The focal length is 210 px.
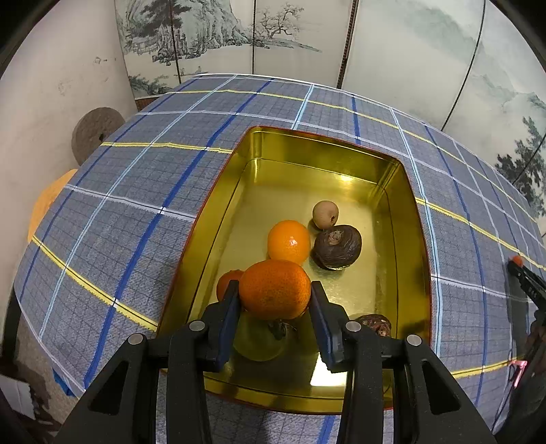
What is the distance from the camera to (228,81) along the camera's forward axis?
411mm

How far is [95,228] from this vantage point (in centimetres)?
18.1

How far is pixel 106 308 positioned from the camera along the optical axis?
13.9cm

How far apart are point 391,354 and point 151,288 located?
18.0cm

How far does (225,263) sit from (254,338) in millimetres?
68

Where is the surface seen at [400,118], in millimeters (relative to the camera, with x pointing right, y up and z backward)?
(302, 269, -377)

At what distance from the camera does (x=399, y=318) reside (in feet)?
0.480

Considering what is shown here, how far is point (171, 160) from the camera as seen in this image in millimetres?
242

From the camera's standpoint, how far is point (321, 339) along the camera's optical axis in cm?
7.8

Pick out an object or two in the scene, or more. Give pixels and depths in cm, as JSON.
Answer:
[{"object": "mandarin", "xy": [275, 289], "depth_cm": 9.9}, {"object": "fruit-filled gold tin", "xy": [406, 219], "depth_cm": 17.1}]

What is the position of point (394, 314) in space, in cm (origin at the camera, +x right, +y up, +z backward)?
(10.7, -7.3, -15.3)

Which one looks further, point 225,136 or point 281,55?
point 281,55

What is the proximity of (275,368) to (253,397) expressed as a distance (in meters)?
0.030

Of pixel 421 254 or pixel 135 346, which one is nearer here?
pixel 135 346

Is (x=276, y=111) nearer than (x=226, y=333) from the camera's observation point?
No

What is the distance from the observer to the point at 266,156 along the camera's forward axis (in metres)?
0.233

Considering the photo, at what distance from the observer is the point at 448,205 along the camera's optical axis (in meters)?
0.233

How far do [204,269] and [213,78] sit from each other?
1.714ft
